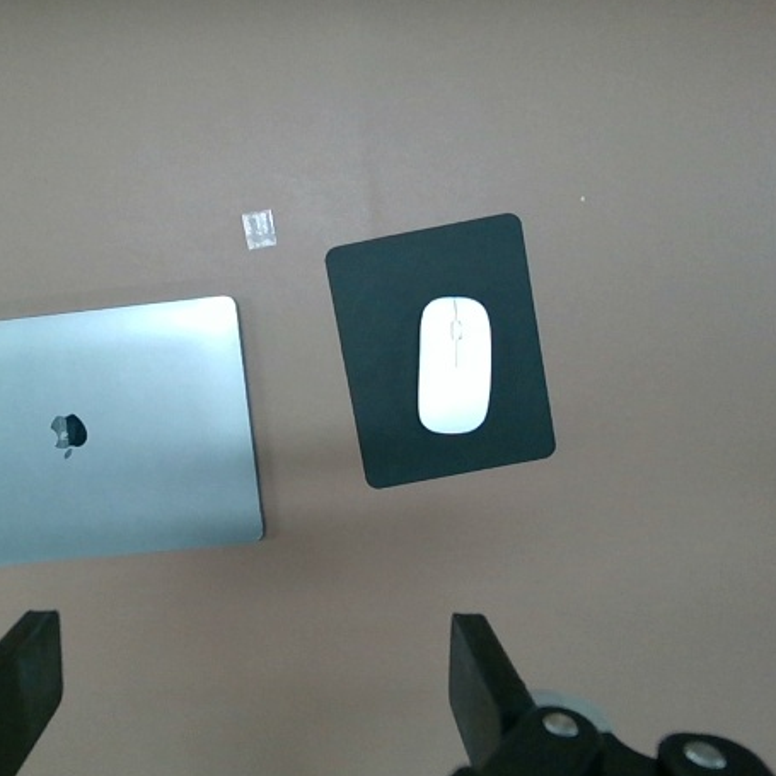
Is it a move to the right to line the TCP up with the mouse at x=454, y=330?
yes
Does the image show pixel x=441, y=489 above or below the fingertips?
above
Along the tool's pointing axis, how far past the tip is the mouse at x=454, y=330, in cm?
39.2
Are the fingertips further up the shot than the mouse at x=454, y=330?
no
